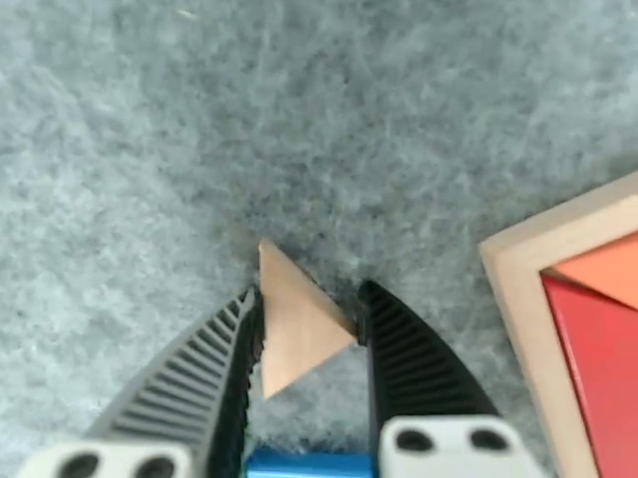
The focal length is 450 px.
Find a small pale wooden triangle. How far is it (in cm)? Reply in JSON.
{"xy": [293, 324], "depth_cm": 10.9}
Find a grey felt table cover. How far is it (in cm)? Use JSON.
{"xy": [399, 120], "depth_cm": 9.7}
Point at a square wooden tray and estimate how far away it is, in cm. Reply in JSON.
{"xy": [513, 280], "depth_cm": 10.8}
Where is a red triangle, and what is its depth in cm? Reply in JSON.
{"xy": [598, 367], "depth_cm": 11.7}
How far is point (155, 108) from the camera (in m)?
0.097
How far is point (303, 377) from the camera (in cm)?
12.7
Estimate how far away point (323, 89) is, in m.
0.094
